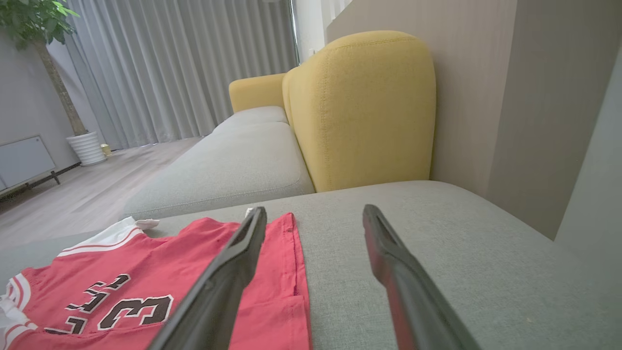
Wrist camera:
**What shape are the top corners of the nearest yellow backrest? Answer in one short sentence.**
Its top corners are rounded.

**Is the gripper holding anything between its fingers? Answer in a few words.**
No, nothing is held.

**How far is the garment at 146,272 to the yellow backrest cushion at 359,107 in cm? Number only.**
50.7

**How far does the garment at 146,272 lie from the point of view of this shot in cm? Number only.**
31.7

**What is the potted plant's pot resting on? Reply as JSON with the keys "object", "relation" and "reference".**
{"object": "plant pot", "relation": "on", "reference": "floor"}

**Next: depth of pixel 135,114 minus depth of pixel 484,72. Give it in cm. Number only.**
297.8

